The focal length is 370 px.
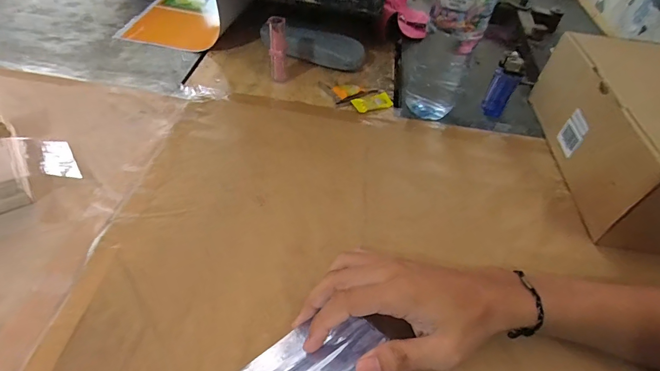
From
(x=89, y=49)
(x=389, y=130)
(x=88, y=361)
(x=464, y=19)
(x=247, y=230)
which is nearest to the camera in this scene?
(x=88, y=361)

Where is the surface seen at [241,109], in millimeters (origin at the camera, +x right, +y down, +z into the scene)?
(-111, -96, 461)

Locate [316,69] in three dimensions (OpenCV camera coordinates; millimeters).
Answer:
(-20, -169, 536)

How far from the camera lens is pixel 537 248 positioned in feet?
1.17

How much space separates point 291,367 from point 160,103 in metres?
0.34

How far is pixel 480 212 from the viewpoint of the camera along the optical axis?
38.0cm

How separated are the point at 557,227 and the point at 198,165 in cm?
37.5

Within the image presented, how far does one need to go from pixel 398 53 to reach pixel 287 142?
29.7 cm

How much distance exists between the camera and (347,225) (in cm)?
35.4

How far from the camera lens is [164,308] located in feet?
0.94

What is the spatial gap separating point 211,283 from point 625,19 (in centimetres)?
185.1

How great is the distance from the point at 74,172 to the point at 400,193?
320 millimetres

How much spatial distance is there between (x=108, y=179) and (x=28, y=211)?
0.225 ft

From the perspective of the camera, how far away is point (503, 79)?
1.538 ft

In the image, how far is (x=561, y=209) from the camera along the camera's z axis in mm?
394

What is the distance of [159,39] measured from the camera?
1.885ft

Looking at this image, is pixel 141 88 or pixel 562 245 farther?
pixel 141 88

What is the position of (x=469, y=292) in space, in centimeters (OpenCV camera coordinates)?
(10.3, 7.9, 27.0)

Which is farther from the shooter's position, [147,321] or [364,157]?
[364,157]

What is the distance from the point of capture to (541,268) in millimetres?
347

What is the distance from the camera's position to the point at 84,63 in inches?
19.66

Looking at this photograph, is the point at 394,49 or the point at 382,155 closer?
the point at 382,155

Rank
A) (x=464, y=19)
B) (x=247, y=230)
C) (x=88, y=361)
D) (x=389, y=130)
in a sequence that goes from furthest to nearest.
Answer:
(x=389, y=130)
(x=464, y=19)
(x=247, y=230)
(x=88, y=361)
